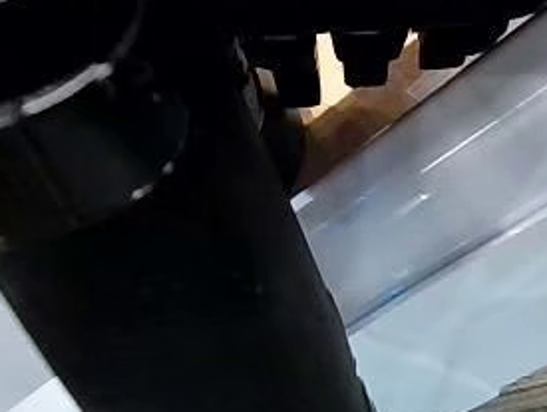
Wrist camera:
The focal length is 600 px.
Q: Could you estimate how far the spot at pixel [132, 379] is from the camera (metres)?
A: 0.079
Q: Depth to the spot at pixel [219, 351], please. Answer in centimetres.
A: 7.9
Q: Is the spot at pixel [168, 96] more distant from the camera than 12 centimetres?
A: No
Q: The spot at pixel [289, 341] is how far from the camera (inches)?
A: 3.3
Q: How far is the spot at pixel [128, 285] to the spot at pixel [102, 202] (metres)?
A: 0.011
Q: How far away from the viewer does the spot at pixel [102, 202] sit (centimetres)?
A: 6.4
